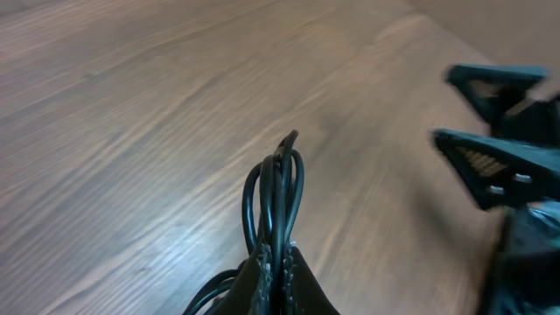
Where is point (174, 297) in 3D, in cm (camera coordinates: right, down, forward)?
(-10.7, 14.1, 28.5)

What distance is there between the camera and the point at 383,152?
461 mm

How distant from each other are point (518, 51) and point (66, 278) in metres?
0.940

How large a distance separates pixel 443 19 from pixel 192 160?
737 millimetres

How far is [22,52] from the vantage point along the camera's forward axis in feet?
1.237

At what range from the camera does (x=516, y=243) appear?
0.407 m

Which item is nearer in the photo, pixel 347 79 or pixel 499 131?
pixel 499 131

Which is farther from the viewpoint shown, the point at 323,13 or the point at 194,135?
the point at 323,13

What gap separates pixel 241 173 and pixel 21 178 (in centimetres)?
23.8

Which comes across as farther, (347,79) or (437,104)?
(437,104)

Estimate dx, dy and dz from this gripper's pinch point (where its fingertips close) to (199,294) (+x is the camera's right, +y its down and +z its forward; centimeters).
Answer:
(-8.1, 10.5, 19.2)

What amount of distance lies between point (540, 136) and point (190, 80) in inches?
16.42

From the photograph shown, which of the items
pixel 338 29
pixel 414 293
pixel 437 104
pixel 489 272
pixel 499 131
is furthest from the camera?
pixel 338 29

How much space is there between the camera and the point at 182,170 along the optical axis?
0.354m

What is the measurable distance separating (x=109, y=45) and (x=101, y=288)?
0.341 m

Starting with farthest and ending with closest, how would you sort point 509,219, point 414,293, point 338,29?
point 338,29 → point 509,219 → point 414,293

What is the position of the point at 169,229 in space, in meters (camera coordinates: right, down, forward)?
(-0.124, 0.080, 0.316)

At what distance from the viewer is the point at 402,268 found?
36.8 centimetres

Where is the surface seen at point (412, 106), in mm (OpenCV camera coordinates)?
(251, -99, 541)

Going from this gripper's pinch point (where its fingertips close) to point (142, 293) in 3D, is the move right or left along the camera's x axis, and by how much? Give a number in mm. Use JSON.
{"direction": "left", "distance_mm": 136}

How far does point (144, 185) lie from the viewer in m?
0.332

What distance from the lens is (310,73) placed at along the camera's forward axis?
507 mm

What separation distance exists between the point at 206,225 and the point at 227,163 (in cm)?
8.6

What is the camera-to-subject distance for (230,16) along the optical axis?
53.1 cm

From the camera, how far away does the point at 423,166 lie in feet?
1.538

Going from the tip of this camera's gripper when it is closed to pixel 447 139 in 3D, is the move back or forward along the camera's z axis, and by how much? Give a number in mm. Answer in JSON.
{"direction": "forward", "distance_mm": 129}

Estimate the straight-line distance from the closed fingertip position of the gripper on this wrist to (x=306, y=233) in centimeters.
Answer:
27.0
